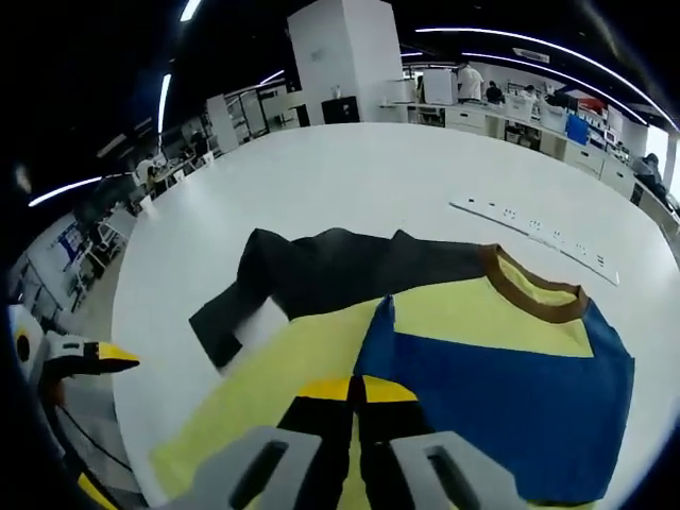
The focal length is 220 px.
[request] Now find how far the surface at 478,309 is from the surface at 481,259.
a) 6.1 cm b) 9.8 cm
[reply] a
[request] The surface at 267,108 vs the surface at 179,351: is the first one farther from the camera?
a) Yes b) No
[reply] a
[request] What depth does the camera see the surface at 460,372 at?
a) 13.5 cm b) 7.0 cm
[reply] a
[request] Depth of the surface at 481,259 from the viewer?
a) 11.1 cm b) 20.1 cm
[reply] b
